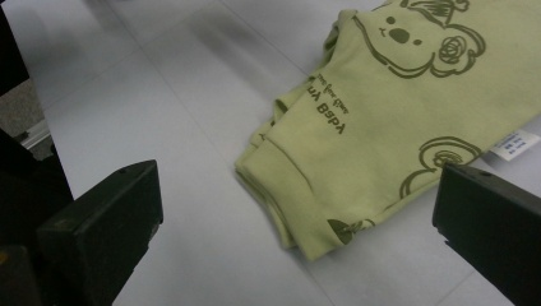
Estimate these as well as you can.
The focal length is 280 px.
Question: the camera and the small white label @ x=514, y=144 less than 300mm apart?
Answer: Yes.

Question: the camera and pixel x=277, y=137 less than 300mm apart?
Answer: Yes.

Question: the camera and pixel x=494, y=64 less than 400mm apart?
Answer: Yes.

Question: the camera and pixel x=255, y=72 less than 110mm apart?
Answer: No.

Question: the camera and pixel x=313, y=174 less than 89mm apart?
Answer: No.

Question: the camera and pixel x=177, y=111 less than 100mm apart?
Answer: No.

